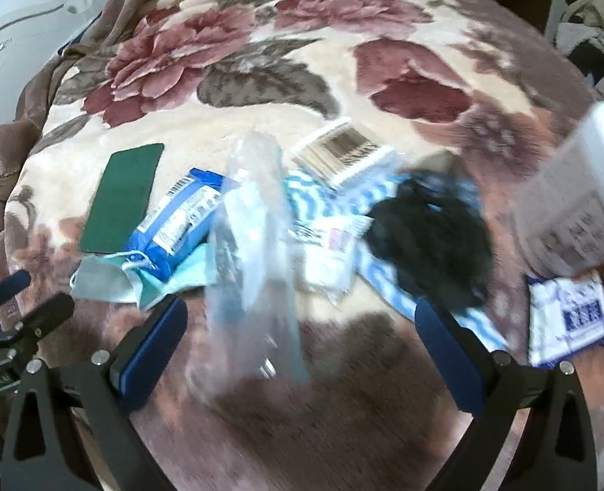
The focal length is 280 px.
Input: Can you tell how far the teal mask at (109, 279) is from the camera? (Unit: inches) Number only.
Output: 7.1
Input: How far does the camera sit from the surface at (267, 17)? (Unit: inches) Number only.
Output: 20.8
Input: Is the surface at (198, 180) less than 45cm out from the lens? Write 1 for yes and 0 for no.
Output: 1
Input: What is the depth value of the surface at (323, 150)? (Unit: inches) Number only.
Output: 9.3
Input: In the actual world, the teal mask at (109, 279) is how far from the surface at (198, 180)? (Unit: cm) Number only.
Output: 12.3
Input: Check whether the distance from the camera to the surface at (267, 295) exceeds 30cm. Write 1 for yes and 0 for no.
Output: 0
